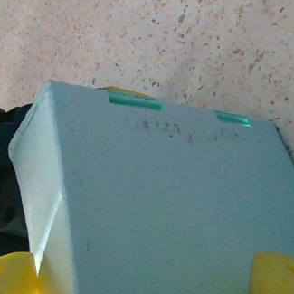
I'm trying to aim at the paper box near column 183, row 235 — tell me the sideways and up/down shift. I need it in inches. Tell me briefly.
Just 0.4 in to the right and 0.2 in up.

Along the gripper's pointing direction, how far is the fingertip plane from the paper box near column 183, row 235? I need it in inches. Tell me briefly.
0.3 in forward.

